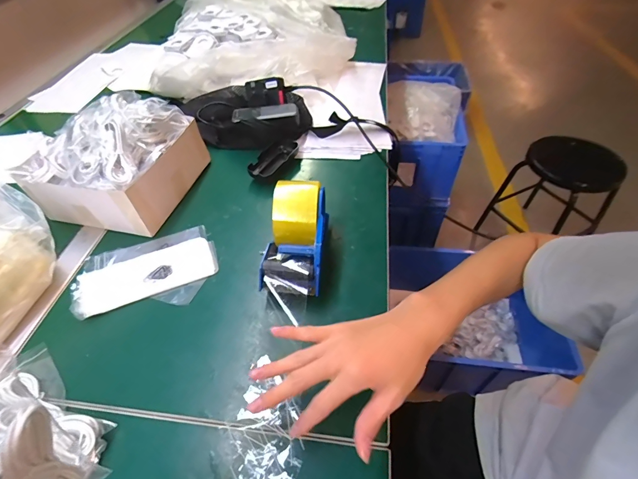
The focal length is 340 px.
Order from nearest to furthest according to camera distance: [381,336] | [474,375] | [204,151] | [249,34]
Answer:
1. [381,336]
2. [204,151]
3. [249,34]
4. [474,375]

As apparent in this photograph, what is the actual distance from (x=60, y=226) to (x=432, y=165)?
108.7 cm

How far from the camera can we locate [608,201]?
54.49 inches

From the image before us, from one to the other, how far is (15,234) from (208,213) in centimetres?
24.0

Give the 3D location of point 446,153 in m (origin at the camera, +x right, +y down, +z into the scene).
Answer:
(0.442, -0.299, 1.174)

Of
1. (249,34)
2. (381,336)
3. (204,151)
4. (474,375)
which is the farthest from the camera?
(474,375)

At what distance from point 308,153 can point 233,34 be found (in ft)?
1.53

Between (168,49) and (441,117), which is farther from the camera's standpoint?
(441,117)

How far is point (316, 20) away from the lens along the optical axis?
1.04 m

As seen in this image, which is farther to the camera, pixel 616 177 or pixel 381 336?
pixel 616 177

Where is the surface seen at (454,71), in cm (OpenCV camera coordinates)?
(89.8, -111.6, 223.7)

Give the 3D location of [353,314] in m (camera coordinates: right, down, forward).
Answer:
(0.044, 0.096, 0.431)

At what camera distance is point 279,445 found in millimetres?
336

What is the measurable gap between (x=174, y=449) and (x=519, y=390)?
461 mm

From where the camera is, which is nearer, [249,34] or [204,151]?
[204,151]

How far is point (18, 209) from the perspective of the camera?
0.44 meters

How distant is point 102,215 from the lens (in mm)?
512

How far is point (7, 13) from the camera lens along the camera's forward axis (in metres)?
1.82

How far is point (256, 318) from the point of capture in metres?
0.43

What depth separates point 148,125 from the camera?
513 millimetres

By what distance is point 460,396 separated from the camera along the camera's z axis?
52.2cm

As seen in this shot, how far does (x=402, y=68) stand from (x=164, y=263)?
7.333 feet

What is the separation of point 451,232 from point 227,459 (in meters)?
1.58
